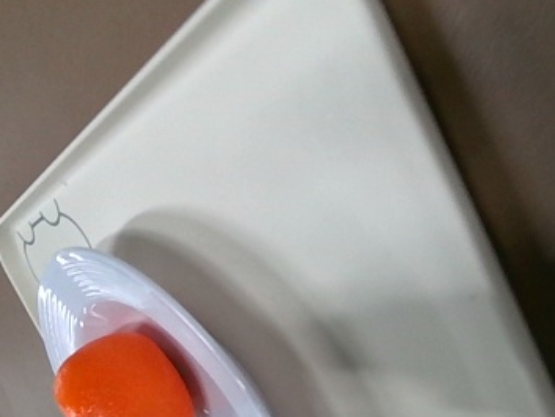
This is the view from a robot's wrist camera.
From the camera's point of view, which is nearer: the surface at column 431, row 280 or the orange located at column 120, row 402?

The surface at column 431, row 280 is the nearer one.

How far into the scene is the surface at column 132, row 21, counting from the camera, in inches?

Somewhere near 10.0 in.

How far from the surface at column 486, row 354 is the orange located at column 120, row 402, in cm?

I get 16.4 cm.

